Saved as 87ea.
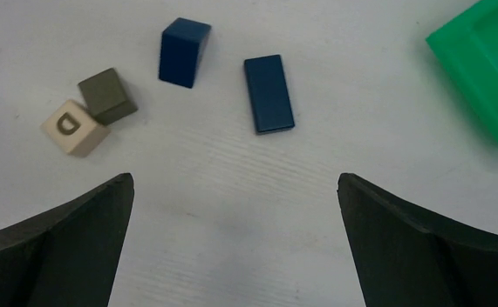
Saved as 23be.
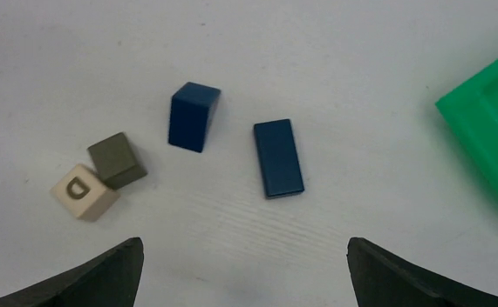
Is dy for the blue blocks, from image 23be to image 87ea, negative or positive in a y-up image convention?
positive
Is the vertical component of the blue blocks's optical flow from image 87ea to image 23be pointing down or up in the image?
down
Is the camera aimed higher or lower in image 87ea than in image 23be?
lower
